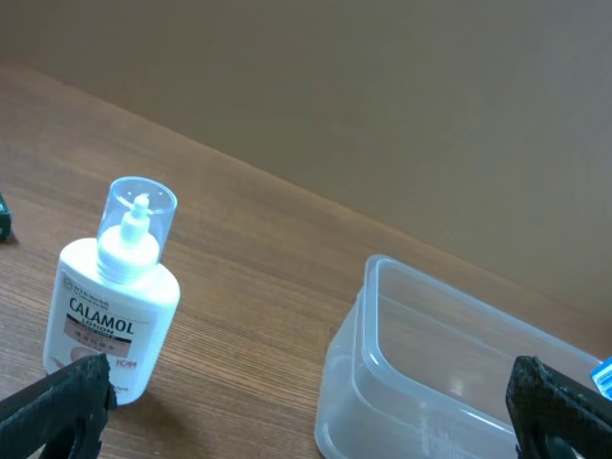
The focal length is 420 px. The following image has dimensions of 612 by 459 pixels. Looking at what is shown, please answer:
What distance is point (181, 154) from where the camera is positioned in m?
0.548

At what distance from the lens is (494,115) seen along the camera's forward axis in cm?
55.7

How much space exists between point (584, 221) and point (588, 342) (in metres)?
0.186

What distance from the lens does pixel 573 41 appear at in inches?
19.90

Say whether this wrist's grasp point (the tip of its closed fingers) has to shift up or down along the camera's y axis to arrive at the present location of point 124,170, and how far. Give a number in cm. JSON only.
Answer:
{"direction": "up", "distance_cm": 9.9}

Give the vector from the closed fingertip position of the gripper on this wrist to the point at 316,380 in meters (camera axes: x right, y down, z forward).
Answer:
(0.008, 0.086, 0.234)

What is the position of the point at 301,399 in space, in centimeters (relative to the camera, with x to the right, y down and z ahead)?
(-0.3, 12.7, 30.7)

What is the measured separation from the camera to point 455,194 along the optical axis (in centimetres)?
62.0

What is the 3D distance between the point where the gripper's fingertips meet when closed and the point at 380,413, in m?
0.165

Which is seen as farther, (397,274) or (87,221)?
(87,221)

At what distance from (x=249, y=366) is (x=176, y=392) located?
59 mm

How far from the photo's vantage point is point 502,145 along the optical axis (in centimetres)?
57.8

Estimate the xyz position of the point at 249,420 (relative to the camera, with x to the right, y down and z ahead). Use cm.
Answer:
(-3.8, 12.7, 27.4)

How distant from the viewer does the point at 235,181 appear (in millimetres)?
548

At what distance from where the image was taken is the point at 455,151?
58.6 cm

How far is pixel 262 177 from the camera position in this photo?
23.40 inches

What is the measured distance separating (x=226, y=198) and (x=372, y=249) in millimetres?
207

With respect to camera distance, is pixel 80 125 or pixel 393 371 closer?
pixel 393 371

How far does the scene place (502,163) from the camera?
591mm

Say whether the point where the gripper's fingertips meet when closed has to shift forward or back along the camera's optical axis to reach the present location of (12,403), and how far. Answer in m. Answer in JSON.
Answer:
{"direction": "back", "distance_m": 0.026}

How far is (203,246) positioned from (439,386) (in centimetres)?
26.0

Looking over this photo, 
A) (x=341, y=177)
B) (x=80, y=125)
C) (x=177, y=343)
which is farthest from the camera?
(x=341, y=177)

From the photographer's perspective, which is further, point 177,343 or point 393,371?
point 177,343

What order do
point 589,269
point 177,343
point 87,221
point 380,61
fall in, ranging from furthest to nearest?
point 589,269 > point 380,61 > point 87,221 > point 177,343

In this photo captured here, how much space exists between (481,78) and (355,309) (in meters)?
0.397

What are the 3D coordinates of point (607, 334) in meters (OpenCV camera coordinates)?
(0.504, 0.176, 0.676)

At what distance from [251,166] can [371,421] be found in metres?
0.439
